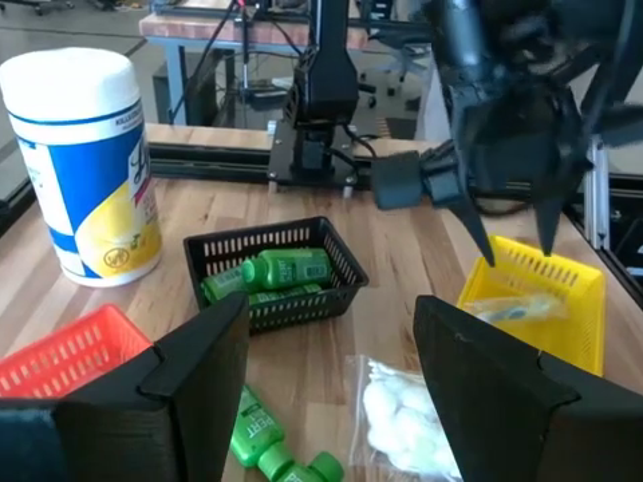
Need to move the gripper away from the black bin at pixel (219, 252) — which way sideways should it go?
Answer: right
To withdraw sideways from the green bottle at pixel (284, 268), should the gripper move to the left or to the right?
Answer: right
